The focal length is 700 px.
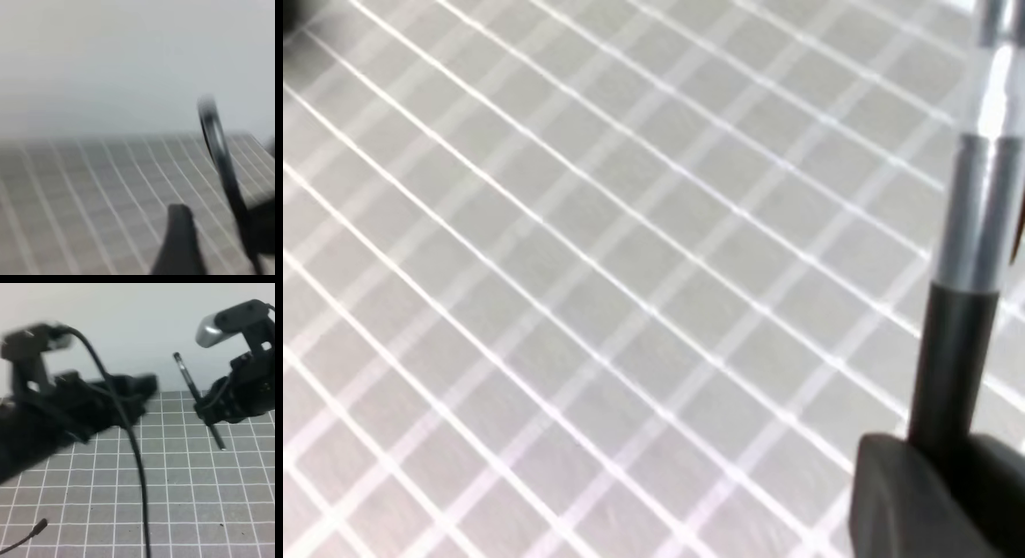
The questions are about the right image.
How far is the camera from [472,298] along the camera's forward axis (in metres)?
0.38

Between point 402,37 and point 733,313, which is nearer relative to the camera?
point 733,313

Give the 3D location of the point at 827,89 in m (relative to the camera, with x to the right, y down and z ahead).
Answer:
(0.106, -0.120, 0.404)

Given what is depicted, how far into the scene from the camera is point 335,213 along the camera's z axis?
0.41m

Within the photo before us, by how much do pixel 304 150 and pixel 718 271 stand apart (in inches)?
10.39

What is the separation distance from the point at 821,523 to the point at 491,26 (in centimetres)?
35.2

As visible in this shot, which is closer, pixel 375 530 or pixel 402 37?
pixel 375 530

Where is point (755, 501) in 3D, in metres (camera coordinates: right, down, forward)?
(0.053, 0.094, 0.329)

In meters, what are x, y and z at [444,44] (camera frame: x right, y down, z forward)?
(-0.126, -0.162, 0.451)

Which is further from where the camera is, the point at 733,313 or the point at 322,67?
the point at 322,67

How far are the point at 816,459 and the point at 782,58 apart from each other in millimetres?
231

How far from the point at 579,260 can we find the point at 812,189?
5.18 inches

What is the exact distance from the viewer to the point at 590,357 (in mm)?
364

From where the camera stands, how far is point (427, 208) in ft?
1.34

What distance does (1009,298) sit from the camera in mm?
341

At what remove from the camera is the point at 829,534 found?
320 millimetres

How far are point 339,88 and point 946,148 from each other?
0.36 m

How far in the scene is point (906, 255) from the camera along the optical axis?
359mm

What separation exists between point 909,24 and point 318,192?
35.7 cm

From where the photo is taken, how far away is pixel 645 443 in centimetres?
34.5

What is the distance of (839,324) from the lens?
353 millimetres
